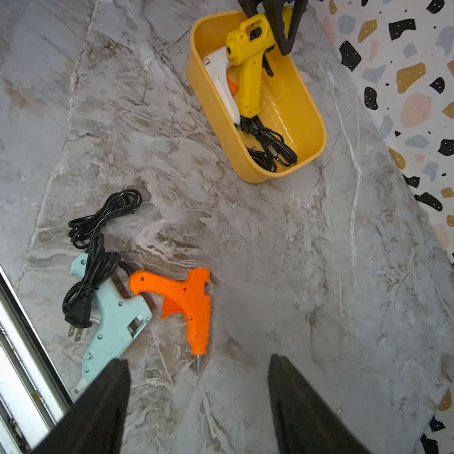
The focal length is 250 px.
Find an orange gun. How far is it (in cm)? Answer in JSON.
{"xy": [186, 298], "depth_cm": 32.8}
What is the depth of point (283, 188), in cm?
43.8
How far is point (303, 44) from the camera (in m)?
0.522
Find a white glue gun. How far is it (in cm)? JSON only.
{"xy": [216, 62], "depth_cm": 39.7}
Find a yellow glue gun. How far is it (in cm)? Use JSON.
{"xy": [249, 41], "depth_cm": 33.5}
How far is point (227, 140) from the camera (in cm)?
37.2
